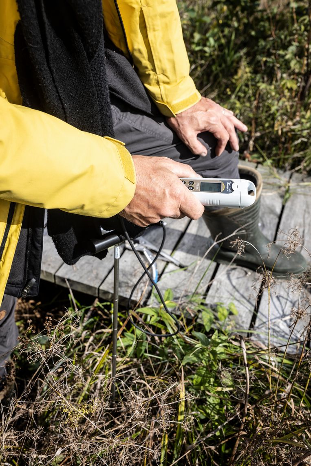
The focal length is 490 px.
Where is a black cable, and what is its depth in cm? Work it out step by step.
Pixel: (152, 282)
Edge pixels: (120, 216), (161, 337)
Span in pixels = √((161 − 120)² + (337 − 216)²) = 128 px
Actual span ≈ 29.8 cm
Depth = focal length × actual span / span in pixels = 490 × 29.8 / 128 = 114.1 cm
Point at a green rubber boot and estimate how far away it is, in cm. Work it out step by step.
Pixel: (249, 235)
Edge pixels: (224, 207), (279, 275)
Span in pixels = √((279 − 224)² + (275 − 207)²) = 87 px
Actual span ≈ 28.0 cm
Depth = focal length × actual span / span in pixels = 490 × 28.0 / 87 = 157.7 cm
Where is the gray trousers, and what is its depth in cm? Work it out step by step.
Pixel: (169, 143)
Edge pixels: (112, 118), (238, 172)
Span in pixels = √((238 − 112)² + (172 − 118)²) = 137 px
Actual span ≈ 36.2 cm
Depth = focal length × actual span / span in pixels = 490 × 36.2 / 137 = 129.5 cm
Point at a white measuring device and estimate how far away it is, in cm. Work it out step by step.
Pixel: (222, 191)
Edge pixels: (181, 181), (255, 196)
Span in pixels = √((255 − 181)² + (196 − 181)²) = 76 px
Actual span ≈ 17.0 cm
Depth = focal length × actual span / span in pixels = 490 × 17.0 / 76 = 109.6 cm
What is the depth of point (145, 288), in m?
1.580
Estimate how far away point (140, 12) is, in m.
1.155
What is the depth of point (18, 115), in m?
0.913
